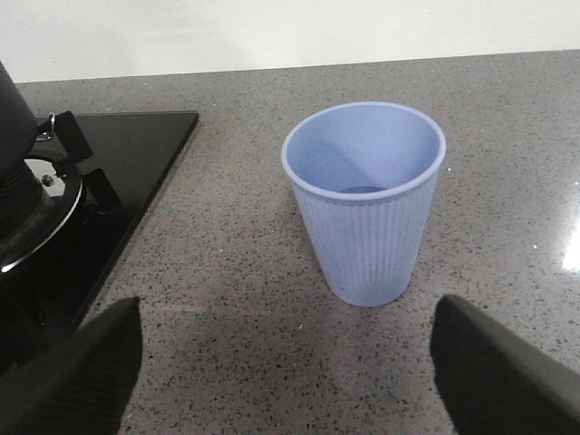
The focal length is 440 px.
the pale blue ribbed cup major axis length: 11.5 cm
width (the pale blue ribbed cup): 7.3 cm
